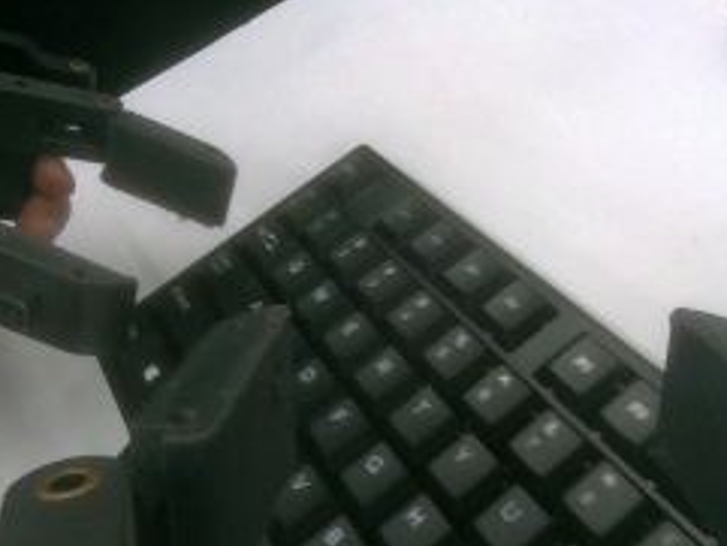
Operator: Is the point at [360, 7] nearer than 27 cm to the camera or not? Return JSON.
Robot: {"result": false}
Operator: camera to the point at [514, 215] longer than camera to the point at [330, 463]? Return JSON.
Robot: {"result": true}
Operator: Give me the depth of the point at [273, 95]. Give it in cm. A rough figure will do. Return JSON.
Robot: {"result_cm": 34}
